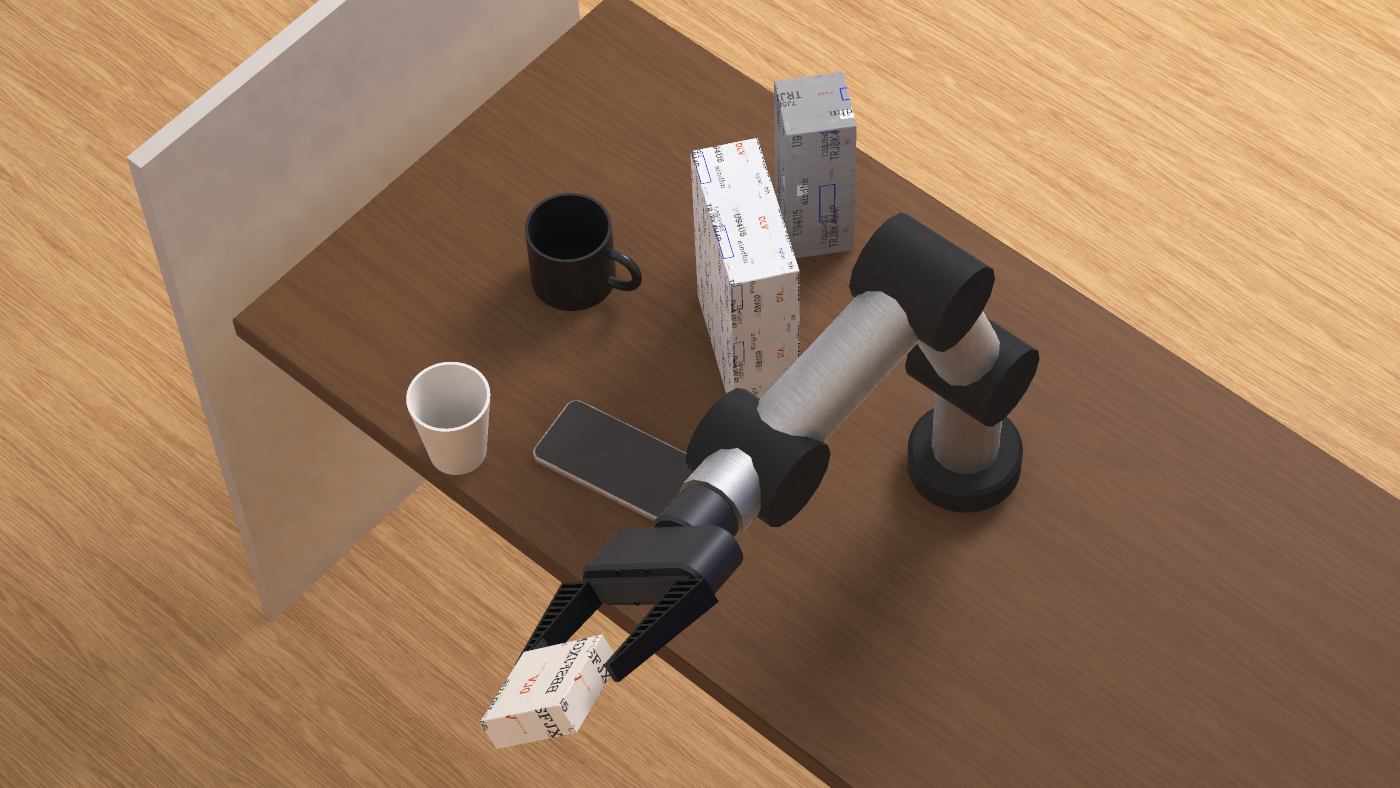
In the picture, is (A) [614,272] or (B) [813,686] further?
(A) [614,272]

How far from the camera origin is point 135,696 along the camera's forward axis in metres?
3.401

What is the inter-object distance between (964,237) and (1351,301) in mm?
921

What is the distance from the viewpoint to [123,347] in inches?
144.81

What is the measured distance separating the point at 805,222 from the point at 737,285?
0.265 m

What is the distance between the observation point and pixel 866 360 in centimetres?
239.8

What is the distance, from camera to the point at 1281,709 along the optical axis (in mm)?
2617

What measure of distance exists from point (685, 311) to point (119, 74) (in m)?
1.337

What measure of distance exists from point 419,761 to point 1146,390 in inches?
39.48

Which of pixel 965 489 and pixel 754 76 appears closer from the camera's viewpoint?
pixel 965 489

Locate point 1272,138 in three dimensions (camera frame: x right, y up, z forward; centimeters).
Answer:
(73.6, 32.8, 380.9)

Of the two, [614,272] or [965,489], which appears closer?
[965,489]

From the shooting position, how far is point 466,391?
9.070 feet

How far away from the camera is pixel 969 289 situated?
2.388 m

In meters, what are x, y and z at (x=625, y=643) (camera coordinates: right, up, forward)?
(-0.057, -0.189, 2.247)

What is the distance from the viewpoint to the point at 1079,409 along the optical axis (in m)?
2.802

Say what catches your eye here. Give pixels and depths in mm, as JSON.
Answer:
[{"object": "box", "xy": [548, 692], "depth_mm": 2231}]

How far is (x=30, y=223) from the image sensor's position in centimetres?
379.2
